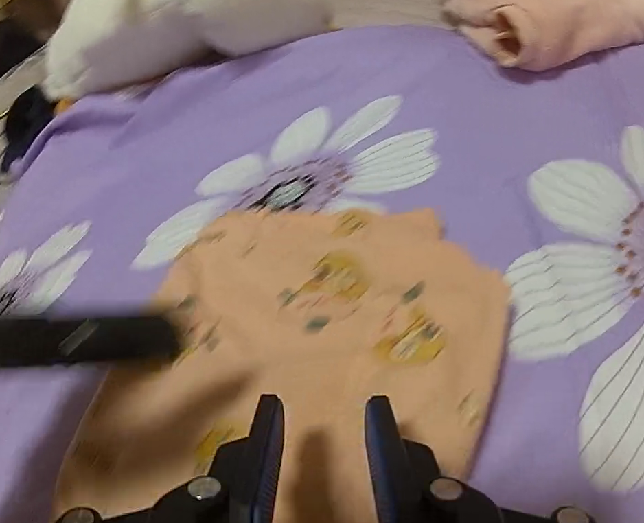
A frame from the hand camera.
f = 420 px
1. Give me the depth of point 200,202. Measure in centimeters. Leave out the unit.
37.4
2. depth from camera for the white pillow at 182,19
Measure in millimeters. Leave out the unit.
427
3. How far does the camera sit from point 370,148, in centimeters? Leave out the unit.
34.3
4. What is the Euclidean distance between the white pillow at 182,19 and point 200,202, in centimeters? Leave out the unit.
25.1
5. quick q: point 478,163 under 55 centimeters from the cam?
Yes.
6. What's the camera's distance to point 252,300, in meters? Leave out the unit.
0.227
